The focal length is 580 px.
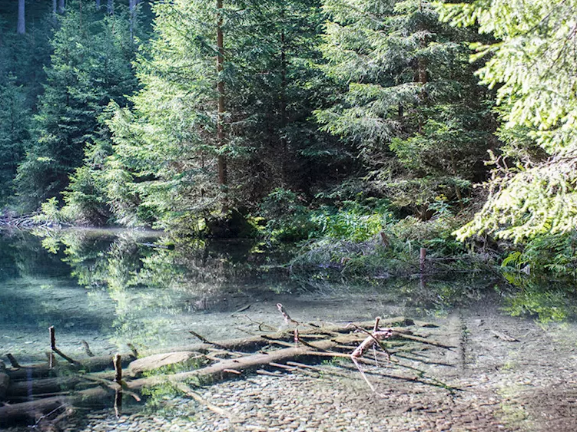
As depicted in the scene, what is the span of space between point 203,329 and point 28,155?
24.9 m

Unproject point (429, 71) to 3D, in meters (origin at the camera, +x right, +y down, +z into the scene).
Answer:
(4.16, -4.24, 16.76)

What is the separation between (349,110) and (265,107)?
4640 mm

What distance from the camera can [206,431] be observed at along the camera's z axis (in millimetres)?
4971

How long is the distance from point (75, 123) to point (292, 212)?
53.3 feet

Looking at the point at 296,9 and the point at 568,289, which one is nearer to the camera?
the point at 568,289

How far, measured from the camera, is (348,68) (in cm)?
1755

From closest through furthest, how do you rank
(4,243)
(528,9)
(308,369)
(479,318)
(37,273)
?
(528,9) → (308,369) → (479,318) → (37,273) → (4,243)

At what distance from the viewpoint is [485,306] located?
9.90 metres

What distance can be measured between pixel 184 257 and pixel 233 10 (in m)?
8.22

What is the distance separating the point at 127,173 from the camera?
74.2 ft

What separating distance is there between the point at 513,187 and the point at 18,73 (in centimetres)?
4479

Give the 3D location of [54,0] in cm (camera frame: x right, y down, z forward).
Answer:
(-2245, -2082, 5635)

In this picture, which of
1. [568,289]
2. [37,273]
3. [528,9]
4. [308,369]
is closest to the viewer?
[528,9]

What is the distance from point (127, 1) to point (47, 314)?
186ft

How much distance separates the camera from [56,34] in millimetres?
36061

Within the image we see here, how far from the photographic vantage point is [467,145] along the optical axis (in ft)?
50.0

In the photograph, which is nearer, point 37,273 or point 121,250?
point 37,273

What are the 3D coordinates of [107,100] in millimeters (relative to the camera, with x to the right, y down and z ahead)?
(-9547, -6097, 30869)

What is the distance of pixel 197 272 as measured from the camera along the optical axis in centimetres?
1442

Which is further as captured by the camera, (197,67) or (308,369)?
(197,67)

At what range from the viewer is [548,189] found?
4.89m

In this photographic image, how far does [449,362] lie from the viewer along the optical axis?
6.72m
